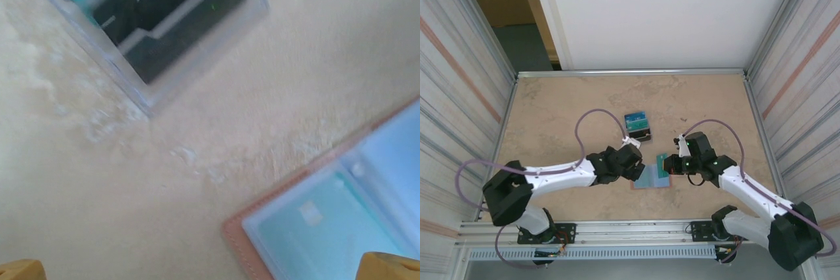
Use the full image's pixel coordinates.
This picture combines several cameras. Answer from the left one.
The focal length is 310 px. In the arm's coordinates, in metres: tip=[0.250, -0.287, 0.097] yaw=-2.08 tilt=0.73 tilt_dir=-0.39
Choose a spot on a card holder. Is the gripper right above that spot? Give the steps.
Card holder: pixel (259, 265)
Spot straight below the gripper: (213, 256)
Gap right in the picture ≈ 0.025 m
Gap up in the picture ≈ -0.004 m
Picture right, in the arm's axes = (cos(yaw), sin(yaw)) = (cos(-2.08), sin(-2.08)) = (-0.487, -0.873)
Picture up, in the arm's axes = (-sin(yaw), cos(yaw)) = (0.873, -0.487)
Move = gap right × picture right + gap up × picture up = 0.025 × (-0.487, -0.873) + (-0.004) × (0.873, -0.487) = (-0.016, -0.020) m
New position = tip + move = (0.250, -0.287) + (-0.016, -0.020) = (0.234, -0.307) m
Distance to move = √((-0.016)² + (-0.020)²) = 0.026 m
Lined up (within 0.02 m)? 0.026 ≥ 0.02, so no
